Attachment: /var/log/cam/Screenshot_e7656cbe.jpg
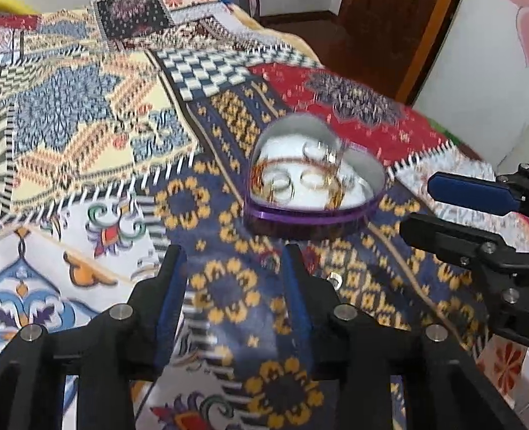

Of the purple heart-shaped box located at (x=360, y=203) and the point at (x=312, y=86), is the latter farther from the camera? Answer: Yes
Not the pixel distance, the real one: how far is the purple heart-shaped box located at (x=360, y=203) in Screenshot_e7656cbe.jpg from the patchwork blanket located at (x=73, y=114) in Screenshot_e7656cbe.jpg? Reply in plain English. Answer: About 10.1 inches apart.
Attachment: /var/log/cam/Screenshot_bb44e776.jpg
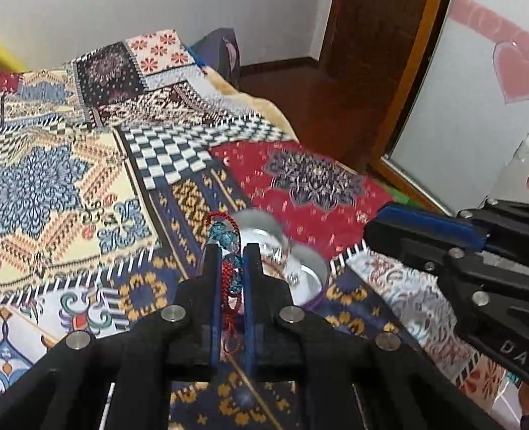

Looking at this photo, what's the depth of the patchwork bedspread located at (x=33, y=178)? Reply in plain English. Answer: That's 10.4 inches.
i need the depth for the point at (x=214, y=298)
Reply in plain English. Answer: Around 3.5 inches.
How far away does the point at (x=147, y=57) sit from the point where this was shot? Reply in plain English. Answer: 23.5 inches from the camera.
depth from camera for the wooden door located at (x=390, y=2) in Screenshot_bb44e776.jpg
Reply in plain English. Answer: Approximately 54.2 inches.
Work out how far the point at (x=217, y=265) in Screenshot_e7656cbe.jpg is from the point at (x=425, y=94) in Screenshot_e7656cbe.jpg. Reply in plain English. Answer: 48.7 inches
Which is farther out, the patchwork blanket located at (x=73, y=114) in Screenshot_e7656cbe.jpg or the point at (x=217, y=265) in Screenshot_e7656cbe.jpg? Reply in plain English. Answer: The patchwork blanket located at (x=73, y=114) in Screenshot_e7656cbe.jpg.
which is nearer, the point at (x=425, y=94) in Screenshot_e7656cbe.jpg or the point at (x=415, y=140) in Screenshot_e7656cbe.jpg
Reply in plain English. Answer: I'd say the point at (x=415, y=140) in Screenshot_e7656cbe.jpg.
